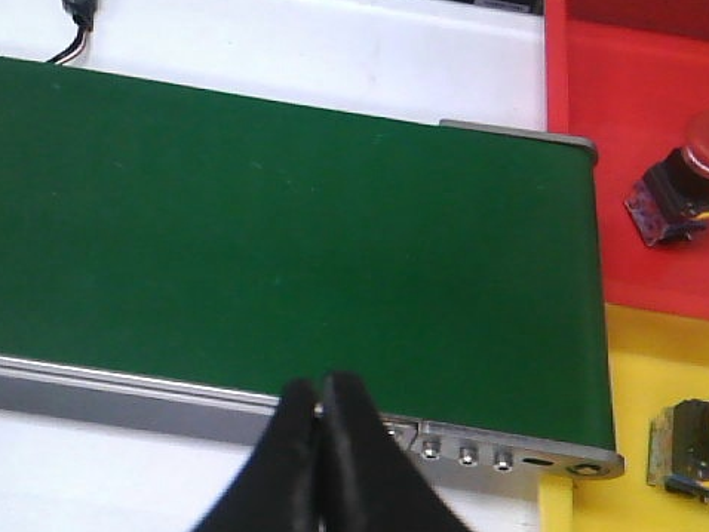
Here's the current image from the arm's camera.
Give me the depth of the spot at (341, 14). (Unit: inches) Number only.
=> 19
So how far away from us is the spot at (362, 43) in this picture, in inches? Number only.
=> 19
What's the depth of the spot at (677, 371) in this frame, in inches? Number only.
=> 15
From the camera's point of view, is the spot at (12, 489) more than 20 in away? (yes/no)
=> no
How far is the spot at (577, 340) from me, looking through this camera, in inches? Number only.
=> 12
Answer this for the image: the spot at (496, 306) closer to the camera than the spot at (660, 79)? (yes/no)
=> yes
